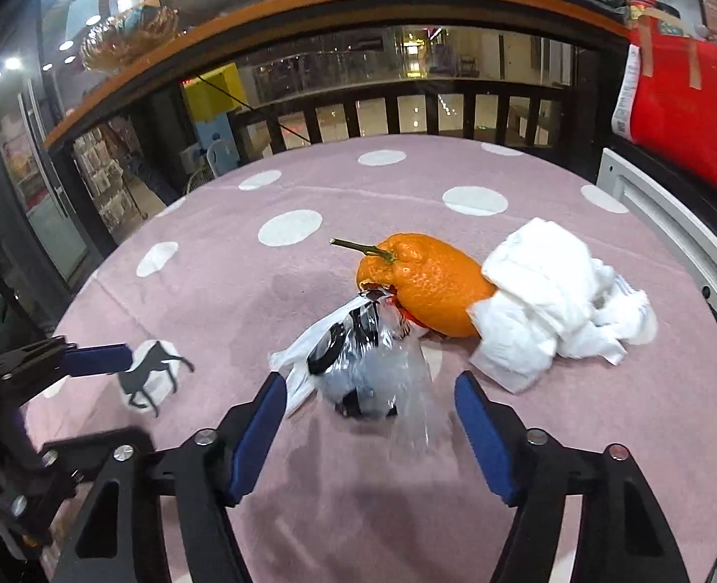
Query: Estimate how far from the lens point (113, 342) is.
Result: 0.23 m
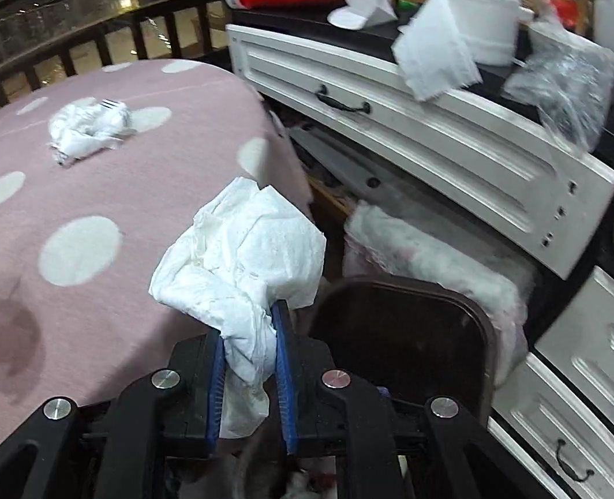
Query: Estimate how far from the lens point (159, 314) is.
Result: 0.18 m
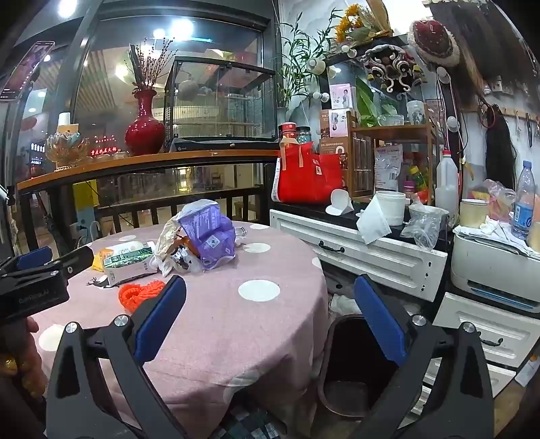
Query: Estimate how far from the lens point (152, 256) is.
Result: 0.37 m
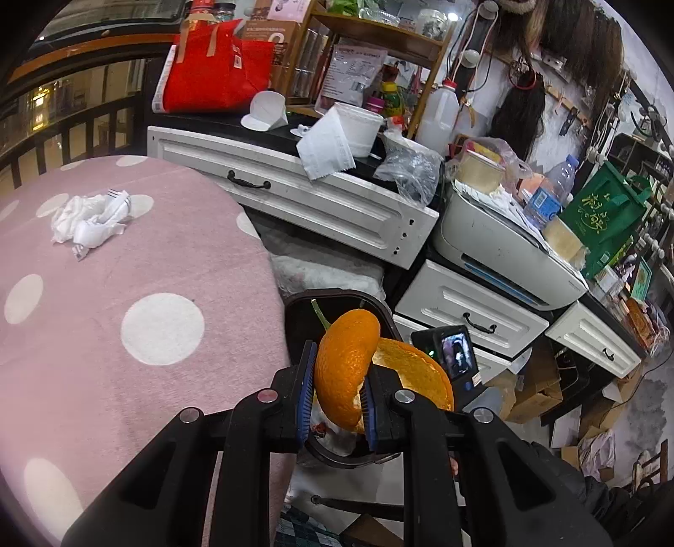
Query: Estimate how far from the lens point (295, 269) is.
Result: 0.61 m
